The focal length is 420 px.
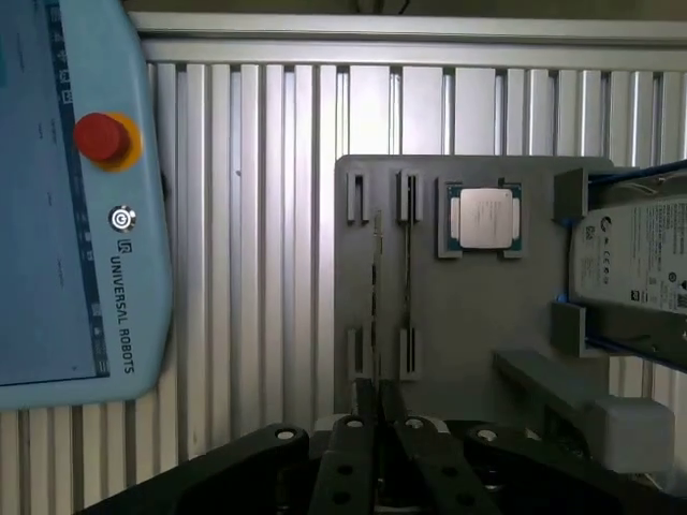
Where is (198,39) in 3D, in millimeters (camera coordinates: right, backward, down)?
(-108, -314, -168)

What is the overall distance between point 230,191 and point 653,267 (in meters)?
0.275

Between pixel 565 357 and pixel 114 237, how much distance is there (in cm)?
33.0

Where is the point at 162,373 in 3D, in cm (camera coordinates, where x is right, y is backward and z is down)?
(-13.5, -31.6, 8.4)

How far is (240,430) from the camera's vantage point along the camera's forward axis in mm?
317

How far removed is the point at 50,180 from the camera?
0.277m

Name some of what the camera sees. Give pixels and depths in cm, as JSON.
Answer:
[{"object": "square chip", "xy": [483, 219], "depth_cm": 29.7}, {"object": "drive", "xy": [634, 258], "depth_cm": 24.2}, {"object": "gray holder", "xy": [461, 322], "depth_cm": 31.2}, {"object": "ram", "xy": [375, 291], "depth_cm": 31.0}]

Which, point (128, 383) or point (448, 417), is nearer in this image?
point (128, 383)

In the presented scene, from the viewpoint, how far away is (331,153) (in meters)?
0.316

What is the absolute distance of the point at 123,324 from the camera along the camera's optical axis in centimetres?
28.0

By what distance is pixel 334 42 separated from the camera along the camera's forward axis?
1.034 feet

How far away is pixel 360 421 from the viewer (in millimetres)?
113

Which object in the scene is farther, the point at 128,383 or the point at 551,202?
the point at 551,202

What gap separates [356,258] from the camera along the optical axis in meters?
0.310

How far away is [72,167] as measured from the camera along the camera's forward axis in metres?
0.274

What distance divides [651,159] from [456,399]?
0.238 metres

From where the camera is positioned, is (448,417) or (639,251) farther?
(448,417)

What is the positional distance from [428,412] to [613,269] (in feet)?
0.517
